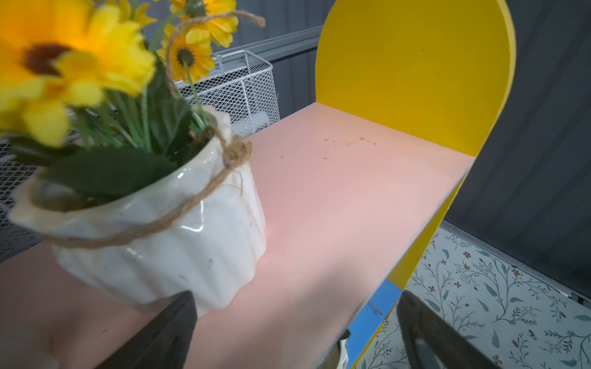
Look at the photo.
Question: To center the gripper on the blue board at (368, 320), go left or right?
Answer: Going by the photo, right.

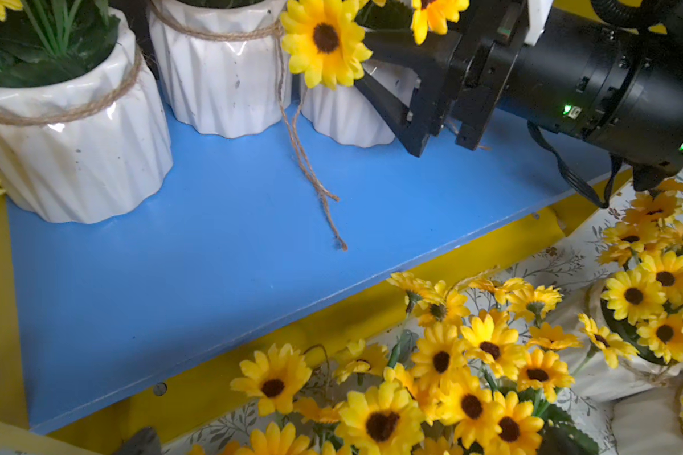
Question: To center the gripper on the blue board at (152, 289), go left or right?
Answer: Going by the photo, left.

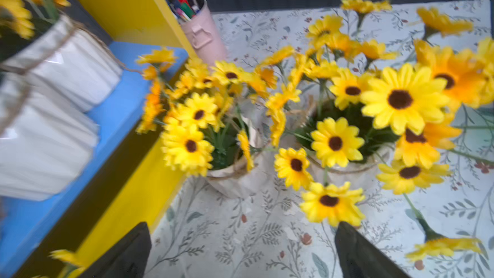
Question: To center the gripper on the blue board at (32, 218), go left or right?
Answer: Going by the photo, left.

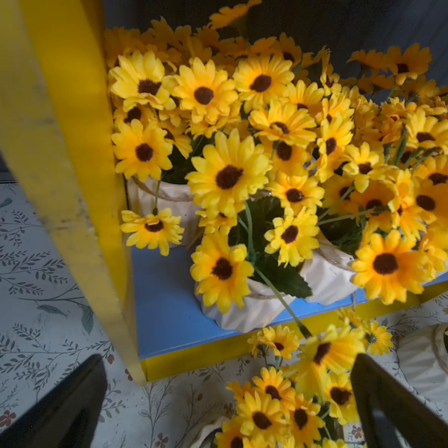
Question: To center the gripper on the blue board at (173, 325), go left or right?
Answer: Going by the photo, left.

